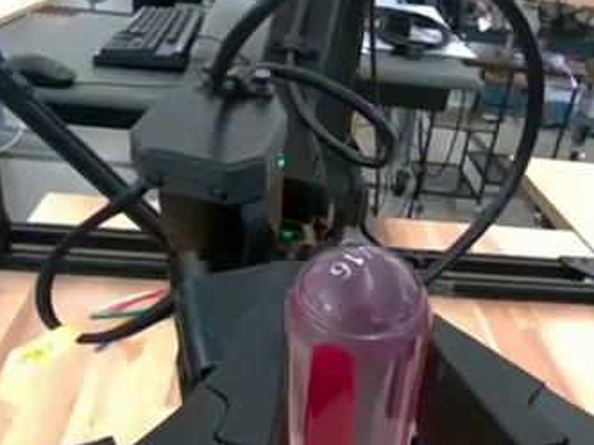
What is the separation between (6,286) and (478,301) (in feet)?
1.748

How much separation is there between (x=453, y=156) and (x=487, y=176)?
20.8cm

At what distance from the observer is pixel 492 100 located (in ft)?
9.553

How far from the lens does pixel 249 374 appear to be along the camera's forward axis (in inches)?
3.03

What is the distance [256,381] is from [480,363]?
0.032 metres

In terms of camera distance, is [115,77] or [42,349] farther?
[115,77]

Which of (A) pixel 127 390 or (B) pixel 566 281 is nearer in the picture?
(A) pixel 127 390

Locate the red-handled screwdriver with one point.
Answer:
(353, 386)

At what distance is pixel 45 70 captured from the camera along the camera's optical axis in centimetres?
91.6

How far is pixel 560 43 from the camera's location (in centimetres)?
276.3

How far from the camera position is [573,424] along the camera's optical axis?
6.3 centimetres

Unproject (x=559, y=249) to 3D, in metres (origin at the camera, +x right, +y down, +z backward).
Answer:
(0.375, 0.039, -0.818)

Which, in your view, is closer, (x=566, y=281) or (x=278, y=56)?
(x=278, y=56)

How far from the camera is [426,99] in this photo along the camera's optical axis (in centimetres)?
93.8

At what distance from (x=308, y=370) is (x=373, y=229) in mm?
723

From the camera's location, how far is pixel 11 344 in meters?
0.542

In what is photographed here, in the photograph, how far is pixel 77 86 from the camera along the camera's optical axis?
94.5 cm

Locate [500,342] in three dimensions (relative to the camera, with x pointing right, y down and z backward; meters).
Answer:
(0.221, 0.131, -0.620)
